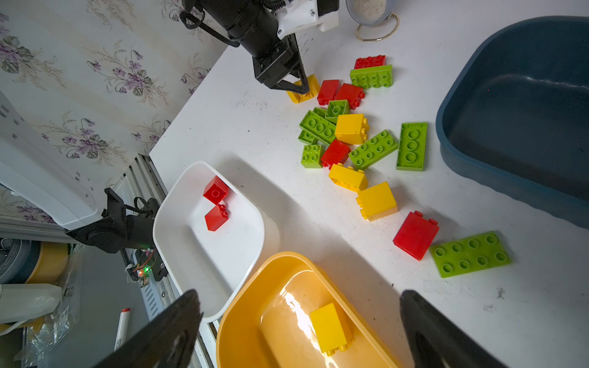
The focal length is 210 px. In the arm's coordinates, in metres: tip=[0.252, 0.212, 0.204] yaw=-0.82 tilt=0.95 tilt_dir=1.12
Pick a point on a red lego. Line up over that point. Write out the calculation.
Red lego: at (416, 235)
Going straight down, the gripper lands at: (366, 283)
Error right in the image ≈ 0.063 m
Error up in the image ≈ 0.047 m
Image right, in the arm's axes = (cos(yaw), sin(yaw)) = (cos(-0.82), sin(-0.82)) = (0.682, -0.731)
Image up, in the arm's axes = (-sin(yaw), cos(yaw)) = (0.731, 0.682)
Move = error right × image right + error up × image up = 0.063 × (0.682, -0.731) + 0.047 × (0.731, 0.682) = (0.077, -0.014) m
Target = tip + move = (0.252, 0.212) + (0.077, -0.014) = (0.329, 0.198) m
Length of the move = √(0.077² + (-0.014)²) = 0.078 m
Lined up to begin with (within 0.02 m)? 0.078 ≥ 0.02, so no
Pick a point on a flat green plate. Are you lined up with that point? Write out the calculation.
Flat green plate: at (468, 253)
Going straight down, the gripper lands at: (366, 283)
Error right in the image ≈ 0.109 m
Error up in the image ≈ 0.029 m
Image right, in the arm's axes = (cos(yaw), sin(yaw)) = (cos(-0.82), sin(-0.82)) = (0.682, -0.731)
Image up, in the arm's axes = (-sin(yaw), cos(yaw)) = (0.731, 0.682)
Move = error right × image right + error up × image up = 0.109 × (0.682, -0.731) + 0.029 × (0.731, 0.682) = (0.096, -0.060) m
Target = tip + move = (0.252, 0.212) + (0.096, -0.060) = (0.348, 0.152) m
Length of the move = √(0.096² + (-0.060)²) = 0.113 m
Lined up (within 0.02 m)? 0.113 ≥ 0.02, so no
